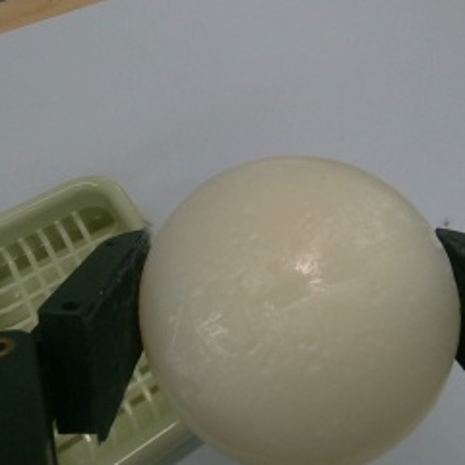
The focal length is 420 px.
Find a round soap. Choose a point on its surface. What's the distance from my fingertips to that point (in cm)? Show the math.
Where the fingertips would meet: at (284, 256), depth ≈ 11.2 cm
Round soap: at (301, 307), depth ≈ 7.2 cm
Forward = object depth - fingertip depth = 7.2 - 11.2 = -4.0 cm
Right of the fingertips ≈ -0.1 cm
Down from the fingertips ≈ 0.6 cm
Straight-line distance = √(forward² + right² + down²) = √((-4.0)² + (-0.1)² + 0.6²) = 4.0 cm
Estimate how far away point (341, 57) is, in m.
0.291
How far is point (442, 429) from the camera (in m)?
0.176
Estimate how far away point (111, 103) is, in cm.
26.3
